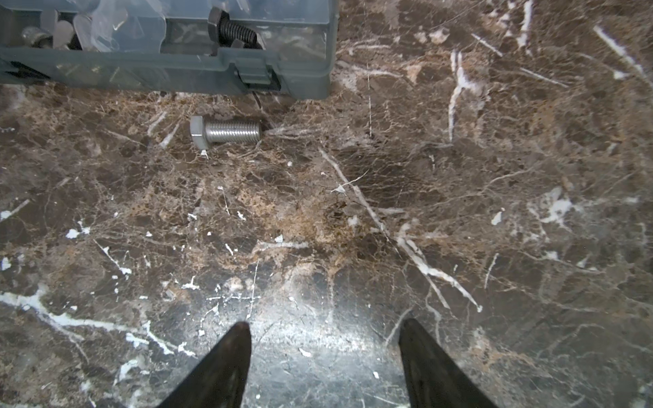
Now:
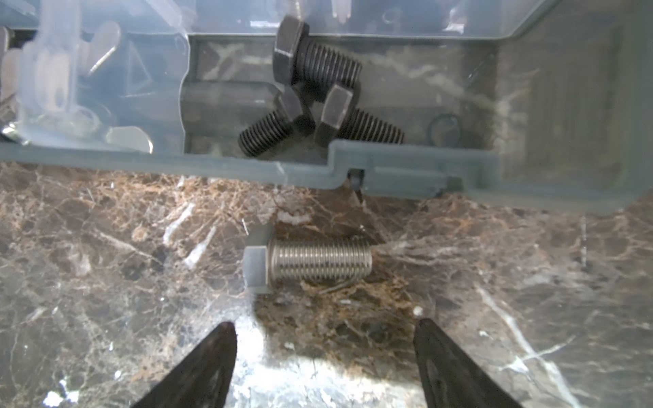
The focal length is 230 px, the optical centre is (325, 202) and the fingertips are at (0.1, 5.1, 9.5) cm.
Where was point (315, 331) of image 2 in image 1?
[234, 179]
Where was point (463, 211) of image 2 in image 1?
[312, 111]
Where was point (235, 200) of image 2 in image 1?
[190, 109]
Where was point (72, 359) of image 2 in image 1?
[87, 207]
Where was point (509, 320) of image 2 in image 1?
[335, 166]
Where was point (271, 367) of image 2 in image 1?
[210, 200]
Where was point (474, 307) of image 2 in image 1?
[318, 160]
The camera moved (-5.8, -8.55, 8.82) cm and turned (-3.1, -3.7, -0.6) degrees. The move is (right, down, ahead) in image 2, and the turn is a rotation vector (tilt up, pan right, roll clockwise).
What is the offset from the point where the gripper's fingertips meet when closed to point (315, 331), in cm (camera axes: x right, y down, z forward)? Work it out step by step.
Match in image 1: (234, 179)
Lens distortion: small
Corrected for the turn = (234, 179) rotated by (3.1, 3.7, 0.6) degrees = (251, 166)
Shift in y = 166 − 331 = -165 px
Pixels from centre = 166 − 202 = -36 px
Depth = (focal length × move down − pixels from centre × move ahead) ÷ shift = (230 × (-8.55) − (-36) × 8.82) ÷ (-165) = (-1966.5 − (-317.52)) ÷ (-165) = -1648.98 ÷ (-165) = 10.0 cm
Right of the camera ≈ -0.4 cm
Down from the camera ≈ 5.3 cm
From the fingertips = (right, down, depth) − fingertips = (-0.4, 5.3, 10.0) − (0.1, 5.1, 9.5) = (-0.5, 0.2, 0.5) cm
Between the fingers? yes
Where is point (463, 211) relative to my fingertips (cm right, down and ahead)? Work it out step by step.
Match in image 1: (312, 111)
Lens distortion: small
Corrected for the turn = (312, 111) rotated by (3.1, 3.7, 0.6) degrees = (328, 96)
Shift in x = 328 − 463 = -135 px
Pixels from centre = 328 − 325 = 3 px
Depth = (focal length × move right − pixels from centre × move ahead) ÷ shift = (230 × (-5.8) − 3 × 8.82) ÷ (-135) = (-1334 − 26.46) ÷ (-135) = -1360.46 ÷ (-135) = 10.1 cm
Right of the camera = (x − centre x) × depth ÷ focal length = (463 − 325) × 10.1 ÷ 230 = 6.1 cm
Down from the camera = (y − centre y) × depth ÷ focal length = (211 − 202) × 10.1 ÷ 230 = 0.4 cm
From the fingertips = (right, down, depth) − fingertips = (6.1, 0.4, 10.1) − (0.1, 5.1, 9.5) = (6.0, -4.7, 0.6) cm
Between the fingers? no
